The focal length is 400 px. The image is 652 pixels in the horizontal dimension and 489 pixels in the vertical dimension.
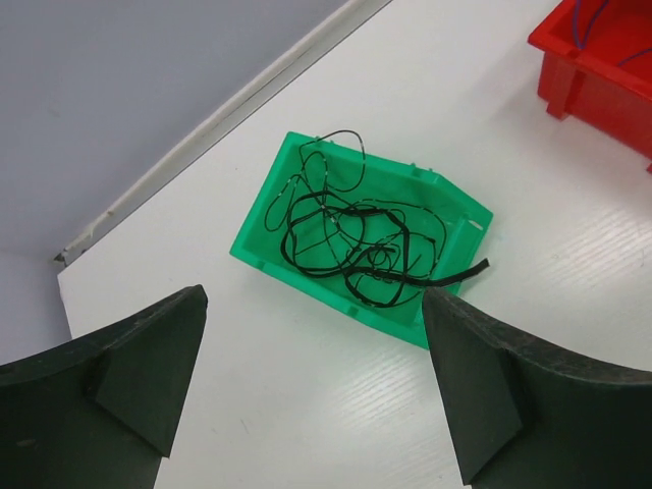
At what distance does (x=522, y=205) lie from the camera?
0.335 metres

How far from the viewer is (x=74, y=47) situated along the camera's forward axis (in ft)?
1.189

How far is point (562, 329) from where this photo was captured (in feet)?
0.994

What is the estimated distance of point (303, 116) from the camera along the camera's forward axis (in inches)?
17.38

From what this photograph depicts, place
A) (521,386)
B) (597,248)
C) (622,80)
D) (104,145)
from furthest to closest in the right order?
(104,145) → (597,248) → (622,80) → (521,386)

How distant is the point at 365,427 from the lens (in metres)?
0.341

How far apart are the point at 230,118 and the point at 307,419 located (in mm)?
365

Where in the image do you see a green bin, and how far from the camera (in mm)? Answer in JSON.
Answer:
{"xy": [452, 220], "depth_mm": 332}

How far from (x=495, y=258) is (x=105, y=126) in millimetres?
432

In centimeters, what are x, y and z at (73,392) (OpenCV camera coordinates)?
(-4.8, 2.7, 7.4)

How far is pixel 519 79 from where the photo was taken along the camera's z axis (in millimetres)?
359

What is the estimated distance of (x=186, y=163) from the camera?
20.17 inches

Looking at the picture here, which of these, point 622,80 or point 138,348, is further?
point 622,80

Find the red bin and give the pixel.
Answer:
(601, 51)

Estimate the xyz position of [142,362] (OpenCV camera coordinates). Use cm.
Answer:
(-4.8, 2.8, 10.1)

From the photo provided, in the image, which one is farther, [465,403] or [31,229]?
[31,229]

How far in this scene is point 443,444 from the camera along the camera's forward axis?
1.034 ft

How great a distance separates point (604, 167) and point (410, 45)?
0.222 m

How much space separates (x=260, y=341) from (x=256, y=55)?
327mm
